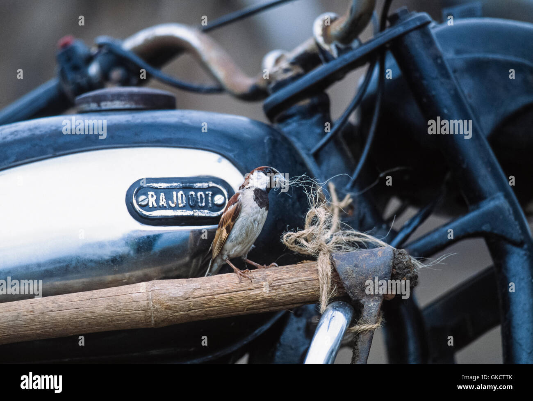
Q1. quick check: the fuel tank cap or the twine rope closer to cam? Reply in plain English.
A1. Should be the twine rope.

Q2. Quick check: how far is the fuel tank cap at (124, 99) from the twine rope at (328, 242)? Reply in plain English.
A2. About 277 millimetres.

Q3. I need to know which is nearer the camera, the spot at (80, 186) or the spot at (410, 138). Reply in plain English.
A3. The spot at (80, 186), it seems.

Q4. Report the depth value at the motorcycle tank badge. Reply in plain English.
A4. Roughly 735 millimetres from the viewpoint.

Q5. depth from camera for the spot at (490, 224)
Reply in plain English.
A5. The spot at (490, 224) sits about 809 millimetres away.

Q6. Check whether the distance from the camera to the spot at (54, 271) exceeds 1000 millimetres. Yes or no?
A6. No.

